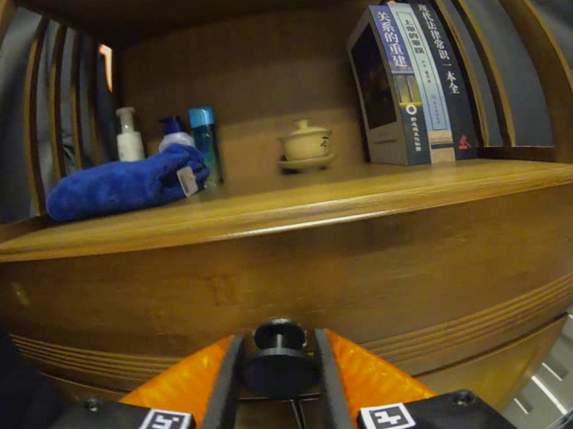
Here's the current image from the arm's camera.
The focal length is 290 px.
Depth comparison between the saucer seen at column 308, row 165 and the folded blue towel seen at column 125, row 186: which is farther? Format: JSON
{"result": "saucer"}
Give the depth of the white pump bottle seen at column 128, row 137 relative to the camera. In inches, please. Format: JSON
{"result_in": 19.0}
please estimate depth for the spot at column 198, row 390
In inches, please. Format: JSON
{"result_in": 3.4}
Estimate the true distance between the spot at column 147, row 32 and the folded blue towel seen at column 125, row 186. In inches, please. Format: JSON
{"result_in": 18.4}
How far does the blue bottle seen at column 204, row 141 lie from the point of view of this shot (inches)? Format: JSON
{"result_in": 19.1}
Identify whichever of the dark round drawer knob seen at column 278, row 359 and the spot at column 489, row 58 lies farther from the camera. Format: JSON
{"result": "spot at column 489, row 58"}
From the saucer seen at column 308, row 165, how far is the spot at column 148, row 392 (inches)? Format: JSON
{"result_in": 17.4}
